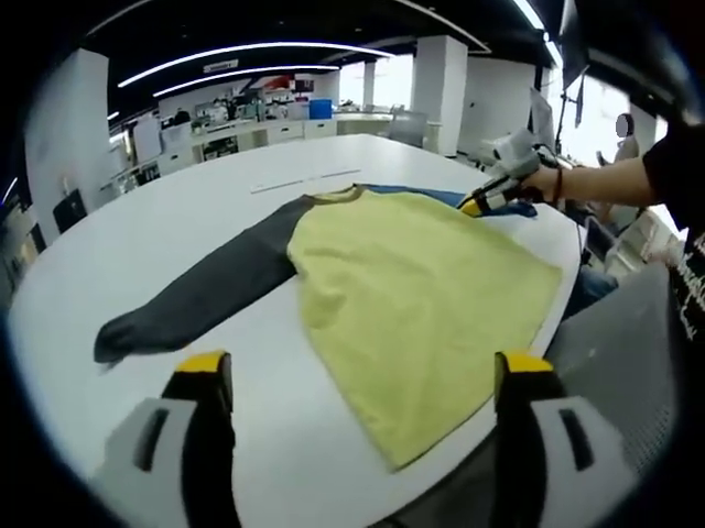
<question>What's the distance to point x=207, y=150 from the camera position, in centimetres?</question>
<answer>360.8</answer>
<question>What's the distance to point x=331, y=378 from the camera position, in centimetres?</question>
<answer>17.4</answer>
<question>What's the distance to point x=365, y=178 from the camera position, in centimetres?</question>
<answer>56.1</answer>
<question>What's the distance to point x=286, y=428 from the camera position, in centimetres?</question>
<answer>13.5</answer>
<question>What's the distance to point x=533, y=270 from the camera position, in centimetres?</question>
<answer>29.3</answer>
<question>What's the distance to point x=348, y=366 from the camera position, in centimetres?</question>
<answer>18.4</answer>
